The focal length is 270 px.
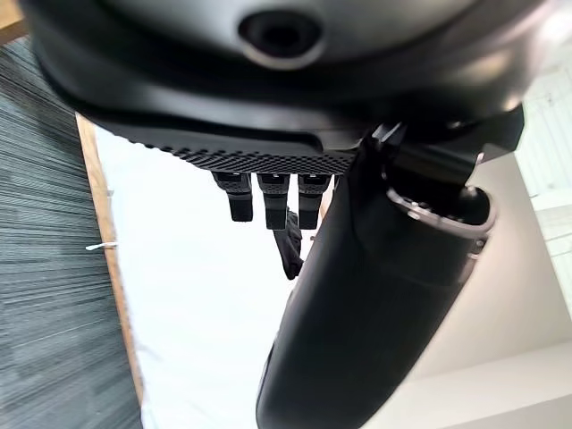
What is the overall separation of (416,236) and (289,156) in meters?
0.039

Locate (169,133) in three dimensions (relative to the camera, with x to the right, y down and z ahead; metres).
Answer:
(-0.030, -0.021, 0.063)

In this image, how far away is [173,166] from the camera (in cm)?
62.0

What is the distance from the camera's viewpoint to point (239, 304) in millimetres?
614

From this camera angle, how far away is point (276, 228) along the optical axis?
0.169 m

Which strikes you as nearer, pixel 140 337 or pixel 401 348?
pixel 401 348

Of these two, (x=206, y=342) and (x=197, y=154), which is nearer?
(x=197, y=154)

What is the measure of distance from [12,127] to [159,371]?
31.01 inches

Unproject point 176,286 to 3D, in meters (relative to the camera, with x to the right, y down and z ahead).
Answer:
(-0.274, 0.138, 0.607)

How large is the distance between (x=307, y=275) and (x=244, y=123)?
0.141 ft

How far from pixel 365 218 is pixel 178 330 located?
0.657 m

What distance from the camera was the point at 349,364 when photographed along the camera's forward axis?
2.90 inches

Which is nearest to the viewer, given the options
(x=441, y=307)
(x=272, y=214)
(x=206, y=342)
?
(x=441, y=307)

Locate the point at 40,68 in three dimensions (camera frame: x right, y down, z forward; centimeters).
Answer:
(-5.1, -3.1, 5.3)

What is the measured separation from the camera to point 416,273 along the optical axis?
0.190ft

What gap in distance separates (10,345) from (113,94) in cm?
83.6

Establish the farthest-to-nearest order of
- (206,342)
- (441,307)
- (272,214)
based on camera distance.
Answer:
(206,342) → (272,214) → (441,307)

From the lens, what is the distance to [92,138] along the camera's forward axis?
2.033ft

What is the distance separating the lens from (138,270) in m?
0.606

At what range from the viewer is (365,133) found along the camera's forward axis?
6.1 cm

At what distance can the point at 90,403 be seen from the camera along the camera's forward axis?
65.8cm

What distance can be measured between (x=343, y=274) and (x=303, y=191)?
0.273 feet

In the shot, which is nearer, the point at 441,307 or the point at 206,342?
the point at 441,307
